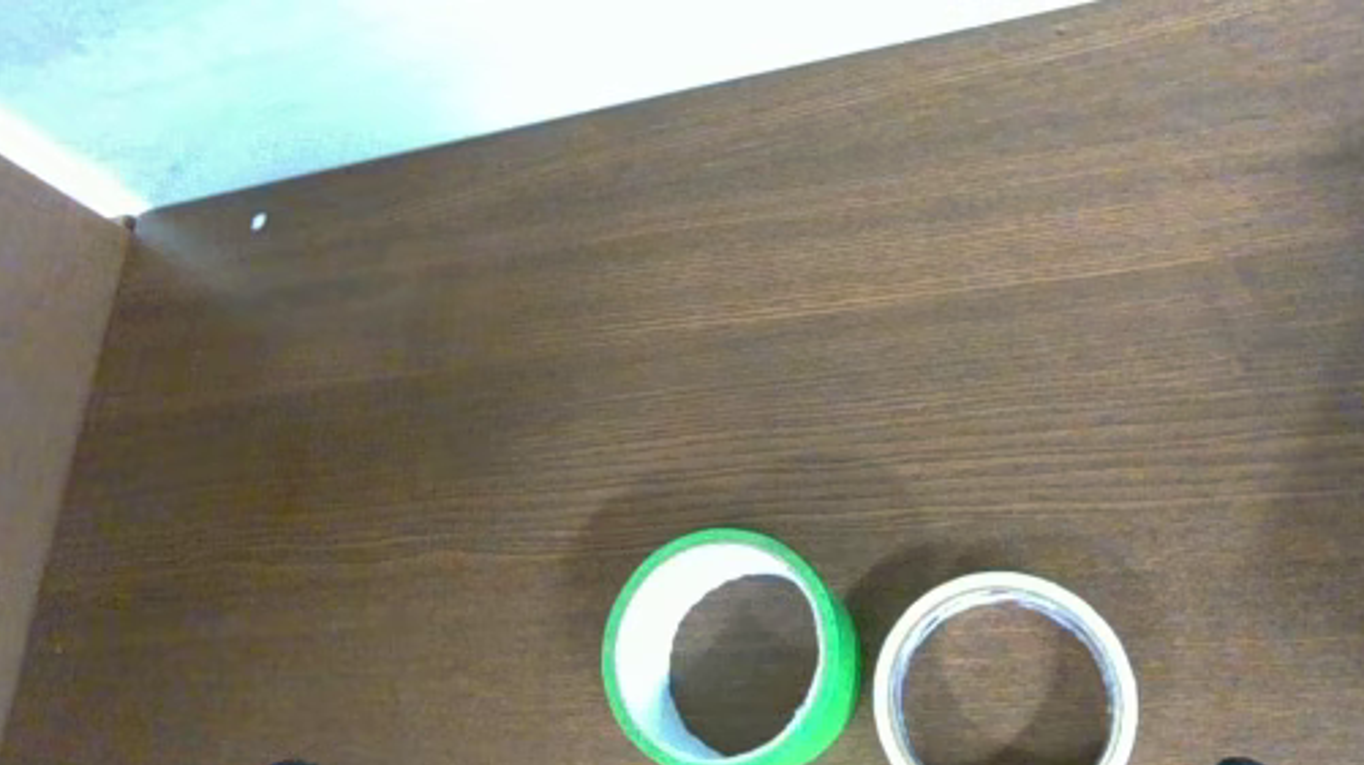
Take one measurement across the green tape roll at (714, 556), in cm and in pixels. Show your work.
Actual size ≈ 9.4 cm
Edges: (603, 653), (856, 653)
Size in the image = 856 − 603 = 253 px
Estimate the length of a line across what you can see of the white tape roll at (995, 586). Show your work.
Actual size ≈ 9.0 cm
Edges: (875, 703), (1136, 703)
Size in the image = 1136 − 875 = 261 px
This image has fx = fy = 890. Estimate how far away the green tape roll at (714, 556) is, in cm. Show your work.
Distance from the camera = focal length × actual size ÷ size in the image = 890 × 9.4 ÷ 253 = 33.1 cm
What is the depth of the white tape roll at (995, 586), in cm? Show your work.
Distance from the camera = focal length × actual size ÷ size in the image = 890 × 9.0 ÷ 261 = 30.7 cm
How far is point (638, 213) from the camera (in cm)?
46.0
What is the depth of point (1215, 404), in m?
0.349
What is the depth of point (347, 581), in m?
0.441
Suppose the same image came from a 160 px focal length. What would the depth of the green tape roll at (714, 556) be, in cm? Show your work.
Distance from the camera = focal length × actual size ÷ size in the image = 160 × 9.4 ÷ 253 = 5.9 cm
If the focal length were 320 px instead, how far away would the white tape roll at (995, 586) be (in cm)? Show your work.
Distance from the camera = focal length × actual size ÷ size in the image = 320 × 9.0 ÷ 261 = 11.0 cm
